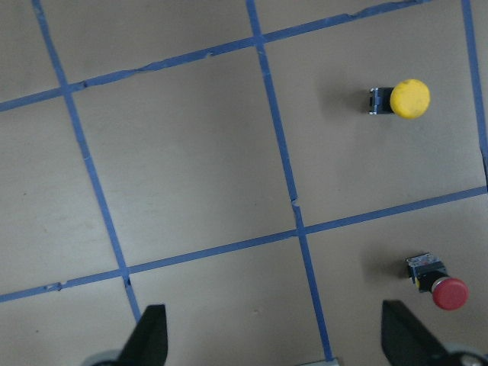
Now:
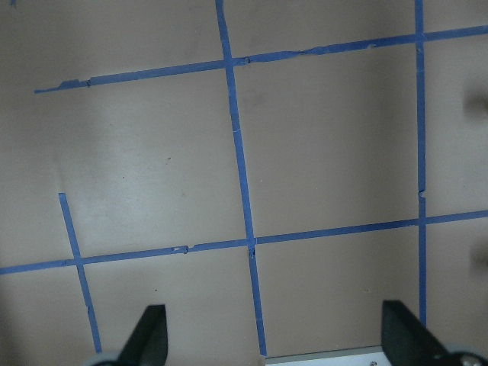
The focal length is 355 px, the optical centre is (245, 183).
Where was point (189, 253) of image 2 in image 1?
[63, 290]
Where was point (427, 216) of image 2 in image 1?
[305, 225]
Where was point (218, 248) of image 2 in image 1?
[92, 282]
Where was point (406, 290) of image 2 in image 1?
[299, 307]
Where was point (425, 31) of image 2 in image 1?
[263, 33]
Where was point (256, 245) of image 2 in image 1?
[130, 275]
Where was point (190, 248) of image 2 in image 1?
[63, 285]
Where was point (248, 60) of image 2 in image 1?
[85, 84]
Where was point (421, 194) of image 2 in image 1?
[294, 203]
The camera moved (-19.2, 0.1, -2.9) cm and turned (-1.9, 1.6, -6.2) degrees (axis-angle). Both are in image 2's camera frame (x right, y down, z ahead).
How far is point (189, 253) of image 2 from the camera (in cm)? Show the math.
Match in image 1: (63, 290)
Lens distortion: small
Corrected for the turn = (63, 290) rotated by (1.9, -1.6, 6.2) degrees = (42, 258)
Shift in x = 42 - 189 = -147 px
Pixels from centre = 42 - 245 = -203 px
Depth = (focal length · move right - pixels from centre · move ahead) / shift = (355 · (-19.2) - (-203) · (-2.9)) / (-147) = (-6816 - 588.7) / (-147) = -7404.7 / (-147) = 50.4 cm
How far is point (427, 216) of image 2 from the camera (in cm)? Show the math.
Match in image 1: (305, 225)
Lens distortion: small
Corrected for the turn = (305, 225) rotated by (1.9, -1.6, 6.2) degrees = (290, 219)
Shift in x = 290 - 427 = -137 px
Pixels from centre = 290 - 245 = 45 px
Depth = (focal length · move right - pixels from centre · move ahead) / shift = (355 · (-19.2) - 45 · (-2.9)) / (-137) = (-6816 - (-130.5)) / (-137) = -6685.5 / (-137) = 48.8 cm
